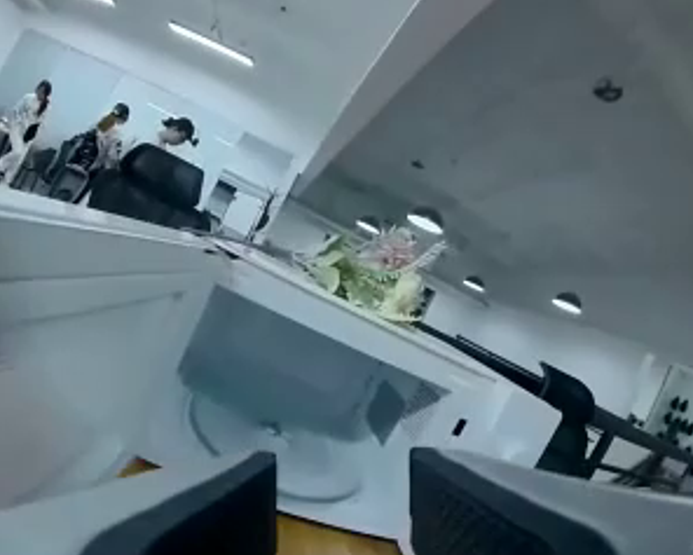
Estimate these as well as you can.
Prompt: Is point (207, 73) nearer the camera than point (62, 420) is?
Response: No

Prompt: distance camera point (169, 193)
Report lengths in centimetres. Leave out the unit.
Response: 125.3

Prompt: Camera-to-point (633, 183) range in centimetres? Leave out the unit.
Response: 268.8

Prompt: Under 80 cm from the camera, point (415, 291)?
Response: Yes

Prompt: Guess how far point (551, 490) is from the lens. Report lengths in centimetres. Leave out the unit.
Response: 6.0

